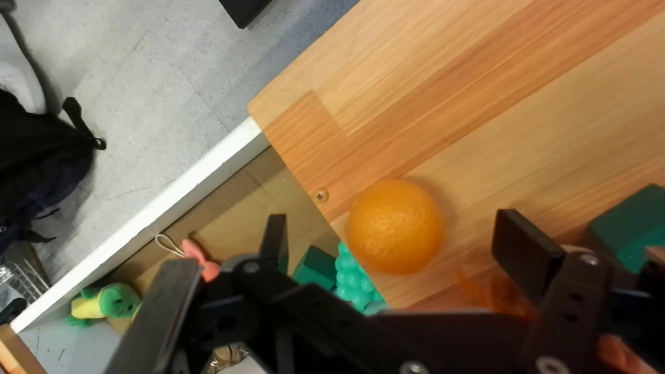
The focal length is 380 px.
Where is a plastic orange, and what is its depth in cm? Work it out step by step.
Pixel: (395, 227)
Edge pixels: (346, 221), (445, 232)
Size in pixels = √((445 − 346)² + (232 − 221)²) = 100 px
Physical size ≈ 4.2 cm
Distance from the camera = focal length × physical size / size in pixels = 380 × 4.2 / 100 = 16.0 cm
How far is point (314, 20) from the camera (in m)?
0.717
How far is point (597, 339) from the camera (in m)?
0.079
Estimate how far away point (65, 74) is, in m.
0.941
